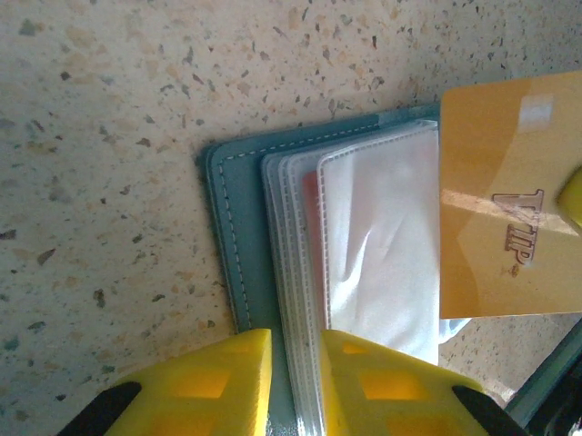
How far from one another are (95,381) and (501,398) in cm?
26.0

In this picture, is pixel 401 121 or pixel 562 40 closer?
pixel 401 121

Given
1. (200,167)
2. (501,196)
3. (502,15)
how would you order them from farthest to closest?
(502,15), (501,196), (200,167)

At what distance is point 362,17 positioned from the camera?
4.11 inches

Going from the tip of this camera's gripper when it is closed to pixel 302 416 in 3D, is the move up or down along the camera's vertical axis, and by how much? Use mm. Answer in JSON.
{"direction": "down", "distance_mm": 28}

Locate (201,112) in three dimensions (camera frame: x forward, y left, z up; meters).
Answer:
(0.082, 0.021, 0.025)

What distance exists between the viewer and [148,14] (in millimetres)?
72

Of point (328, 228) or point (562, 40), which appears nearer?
point (328, 228)

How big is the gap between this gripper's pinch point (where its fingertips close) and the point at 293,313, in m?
0.009

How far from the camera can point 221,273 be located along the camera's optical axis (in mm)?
94

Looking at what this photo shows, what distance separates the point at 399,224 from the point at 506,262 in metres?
0.042

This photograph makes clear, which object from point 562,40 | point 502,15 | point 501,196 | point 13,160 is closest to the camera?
point 13,160

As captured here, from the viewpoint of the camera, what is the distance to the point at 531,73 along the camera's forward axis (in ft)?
0.563

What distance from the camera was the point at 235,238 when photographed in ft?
0.290

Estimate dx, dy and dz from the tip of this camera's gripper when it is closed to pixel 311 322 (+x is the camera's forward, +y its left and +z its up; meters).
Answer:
(0.003, -0.004, 0.006)

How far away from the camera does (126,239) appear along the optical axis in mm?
78

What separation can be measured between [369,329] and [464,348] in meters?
0.113

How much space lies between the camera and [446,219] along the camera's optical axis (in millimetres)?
112

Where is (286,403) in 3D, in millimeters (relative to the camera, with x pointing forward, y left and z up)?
(109, 1, -58)

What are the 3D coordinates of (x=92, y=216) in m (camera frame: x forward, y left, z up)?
(0.074, 0.042, 0.000)

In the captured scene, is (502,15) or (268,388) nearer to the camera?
(268,388)

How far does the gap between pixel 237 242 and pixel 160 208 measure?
2.0 centimetres

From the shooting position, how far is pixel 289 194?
0.278ft

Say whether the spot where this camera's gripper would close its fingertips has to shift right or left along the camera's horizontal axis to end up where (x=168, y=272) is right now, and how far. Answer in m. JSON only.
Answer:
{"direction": "left", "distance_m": 0.031}

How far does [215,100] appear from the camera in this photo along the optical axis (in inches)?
3.30

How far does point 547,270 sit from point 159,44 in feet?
0.424

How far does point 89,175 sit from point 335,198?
0.054 metres
